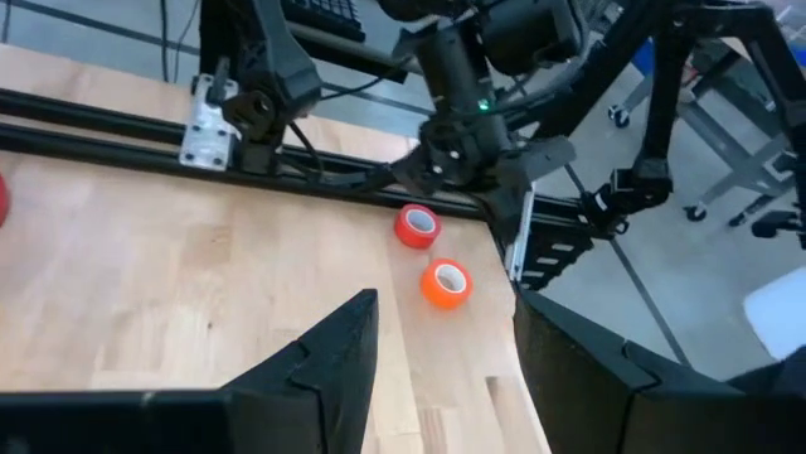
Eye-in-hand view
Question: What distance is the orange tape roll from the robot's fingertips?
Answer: 0.415 m

